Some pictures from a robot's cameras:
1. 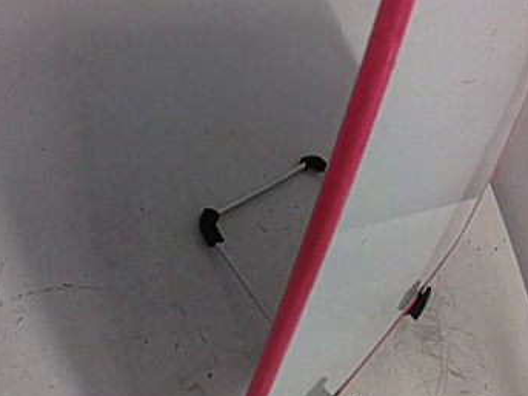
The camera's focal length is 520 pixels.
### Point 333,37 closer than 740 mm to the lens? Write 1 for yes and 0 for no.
1

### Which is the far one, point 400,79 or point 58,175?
point 58,175

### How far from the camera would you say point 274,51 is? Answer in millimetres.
492

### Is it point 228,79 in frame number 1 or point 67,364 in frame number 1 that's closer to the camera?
point 67,364 in frame number 1

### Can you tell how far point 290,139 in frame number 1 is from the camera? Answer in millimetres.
452

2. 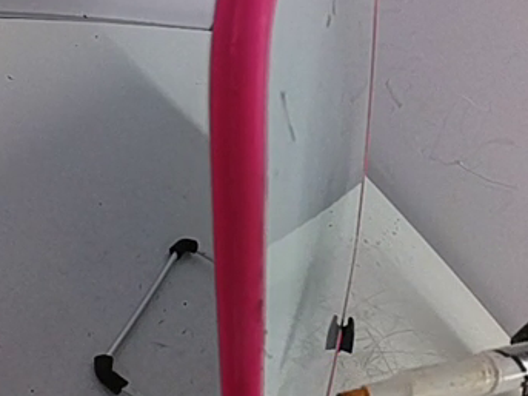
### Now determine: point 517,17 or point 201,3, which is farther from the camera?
point 201,3

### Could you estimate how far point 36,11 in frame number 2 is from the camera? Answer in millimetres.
552

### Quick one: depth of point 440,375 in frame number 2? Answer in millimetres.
96

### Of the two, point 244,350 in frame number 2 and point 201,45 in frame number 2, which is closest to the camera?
point 244,350 in frame number 2

